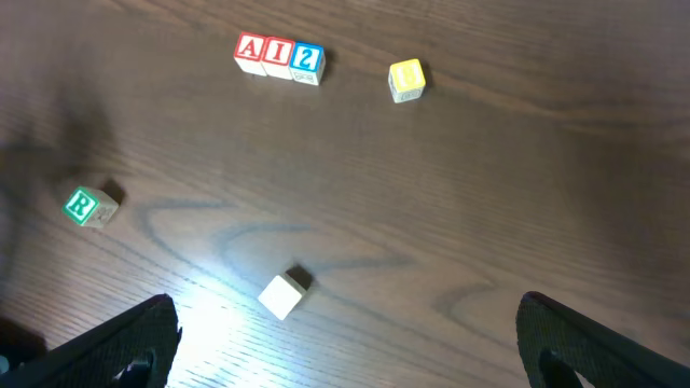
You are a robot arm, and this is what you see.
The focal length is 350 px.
In 'from the camera, the red-and-white block at (250, 49) is on the ___ of the yellow block at (405, 70)', which option is incorrect, left or right? right
If a plate must go to the left of both the yellow block at (405, 70) and the red-and-white block at (250, 49) in the image, which one must it go beside, the red-and-white block at (250, 49) or the yellow block at (405, 70)? the red-and-white block
